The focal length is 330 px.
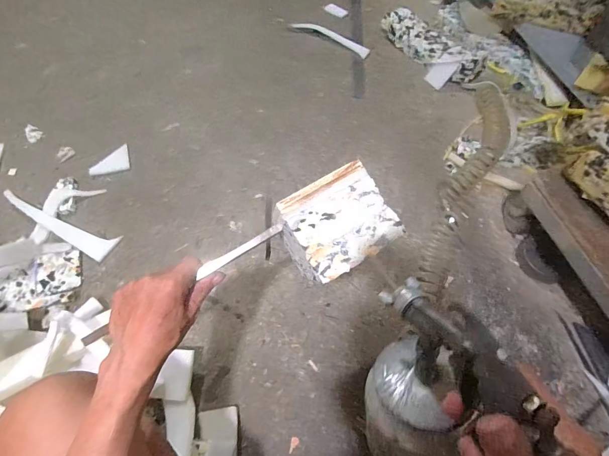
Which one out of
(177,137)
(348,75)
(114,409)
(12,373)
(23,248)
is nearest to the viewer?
(114,409)

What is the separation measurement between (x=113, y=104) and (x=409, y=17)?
993mm

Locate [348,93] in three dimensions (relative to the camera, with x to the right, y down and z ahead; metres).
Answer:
(0.136, -0.411, 1.024)

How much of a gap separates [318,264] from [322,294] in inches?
15.47

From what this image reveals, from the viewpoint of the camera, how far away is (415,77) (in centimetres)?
107.9

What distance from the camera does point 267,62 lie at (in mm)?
1128

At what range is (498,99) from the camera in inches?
36.75

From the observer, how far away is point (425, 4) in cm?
130.3

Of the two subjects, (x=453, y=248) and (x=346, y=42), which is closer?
(x=453, y=248)

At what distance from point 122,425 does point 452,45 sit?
1.252 m

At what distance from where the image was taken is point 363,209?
0.343 metres

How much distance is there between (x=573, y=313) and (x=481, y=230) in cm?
23.4

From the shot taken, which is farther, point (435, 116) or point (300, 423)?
point (435, 116)

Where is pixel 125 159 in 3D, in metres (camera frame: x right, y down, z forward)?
(-0.490, -0.187, 0.917)

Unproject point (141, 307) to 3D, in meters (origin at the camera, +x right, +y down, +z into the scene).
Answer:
(-0.165, 0.080, 0.339)

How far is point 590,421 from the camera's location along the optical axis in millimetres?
598

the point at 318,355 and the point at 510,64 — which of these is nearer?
the point at 318,355

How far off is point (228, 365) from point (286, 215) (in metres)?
0.440

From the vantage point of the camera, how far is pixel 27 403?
1.100 feet

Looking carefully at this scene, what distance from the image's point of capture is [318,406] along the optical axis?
0.616 metres

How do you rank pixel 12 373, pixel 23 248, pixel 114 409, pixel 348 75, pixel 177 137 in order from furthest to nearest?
pixel 348 75, pixel 177 137, pixel 23 248, pixel 12 373, pixel 114 409

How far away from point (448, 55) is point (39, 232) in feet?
4.031

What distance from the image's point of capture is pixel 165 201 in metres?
0.846
